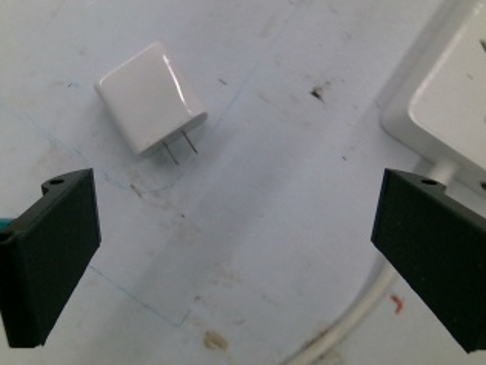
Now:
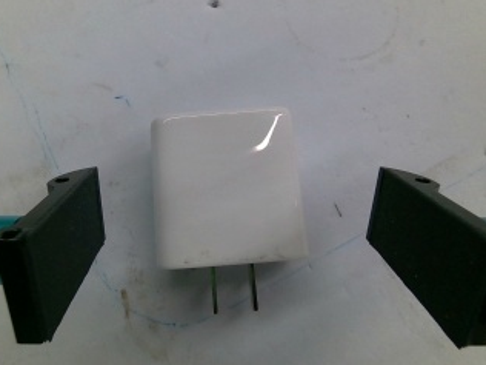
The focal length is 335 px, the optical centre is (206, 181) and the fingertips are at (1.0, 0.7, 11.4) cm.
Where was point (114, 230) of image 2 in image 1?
[108, 158]
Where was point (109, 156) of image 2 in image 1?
[84, 120]
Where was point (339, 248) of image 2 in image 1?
[233, 102]
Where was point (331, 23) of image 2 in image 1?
out of view
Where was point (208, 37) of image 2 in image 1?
[100, 20]
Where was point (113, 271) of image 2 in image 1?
[120, 178]
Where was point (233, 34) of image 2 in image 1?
[113, 11]
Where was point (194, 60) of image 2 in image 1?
[100, 39]
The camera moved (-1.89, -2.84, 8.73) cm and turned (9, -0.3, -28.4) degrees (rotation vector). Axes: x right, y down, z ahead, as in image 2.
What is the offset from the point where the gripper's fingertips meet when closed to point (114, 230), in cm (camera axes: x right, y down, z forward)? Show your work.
In image 1: (108, 158)
Lens distortion: small
Corrected for the turn = (108, 158) rotated by (-9, 0.3, 28.4) degrees = (121, 166)
Shift in y = 166 − 230 = -64 px
Pixels from centre = 166 − 181 = -15 px
Depth = (focal length × move down − pixels from centre × move ahead) / shift = (335 × (-2.84) − (-15) × 8.73) / (-64) = (-951.4 − (-130.95)) / (-64) = -820.45 / (-64) = 12.8 cm
Right of the camera = (x − centre x) × depth / focal length = (114 − 206) × 12.8 / 335 = -3.5 cm
Down from the camera = (y − centre y) × depth / focal length = (230 − 181) × 12.8 / 335 = 1.9 cm
Offset = (right, down, depth) − fingertips = (-3.5, 1.9, 12.8) − (1.0, 0.7, 11.4) = (-4.5, 1.2, 1.4) cm
Between the fingers? maybe
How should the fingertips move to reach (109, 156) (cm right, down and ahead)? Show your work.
In image 1: (84, 120)
Lens distortion: small
Corrected for the turn = (84, 120) rotated by (-9, 0.3, 28.4) degrees = (119, 123)
Shift in y = 123 − 156 = -33 px
Pixels from centre = 123 − 181 = -58 px
Depth = (focal length × move down − pixels from centre × move ahead) / shift = (335 × (-2.84) − (-58) × 8.73) / (-33) = (-951.4 − (-506.34)) / (-33) = -445.06 / (-33) = 13.5 cm
Right of the camera = (x − centre x) × depth / focal length = (109 − 206) × 13.5 / 335 = -3.9 cm
Down from the camera = (y − centre y) × depth / focal length = (156 − 181) × 13.5 / 335 = -1.0 cm
Offset = (right, down, depth) − fingertips = (-3.9, -1.0, 13.5) − (1.0, 0.7, 11.4) = (-4.9, -1.7, 2.1) cm
Between the fingers? no
